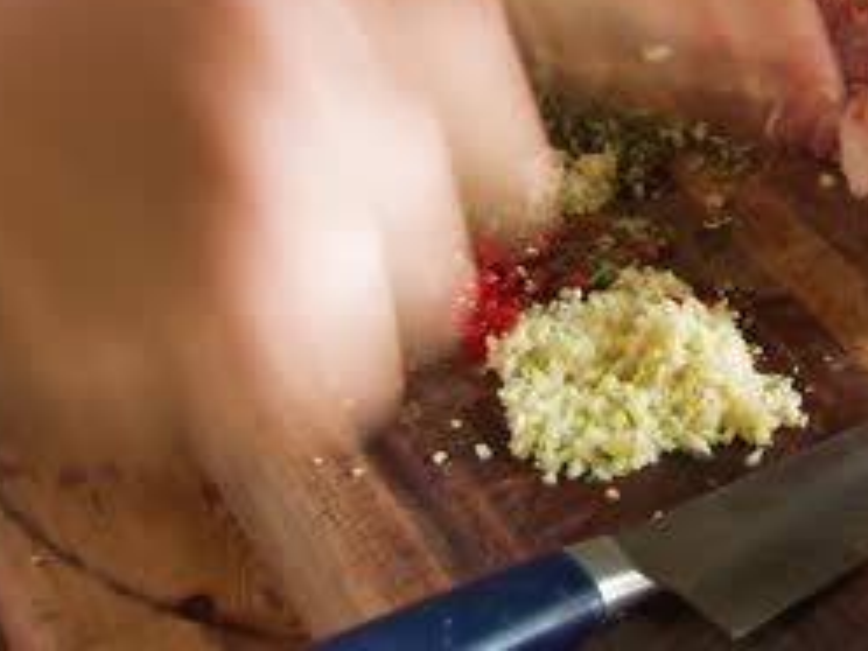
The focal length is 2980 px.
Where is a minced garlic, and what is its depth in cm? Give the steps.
Location: (631, 379)
Edges: (502, 379), (789, 379)
Size in the image = 789 − 502 = 287 px
Actual size ≈ 7.2 cm
Depth = focal length × actual size ÷ size in the image = 2980 × 7.2 ÷ 287 = 74.8 cm
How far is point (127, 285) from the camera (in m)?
0.639
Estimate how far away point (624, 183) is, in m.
0.827
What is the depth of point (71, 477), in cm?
74.5
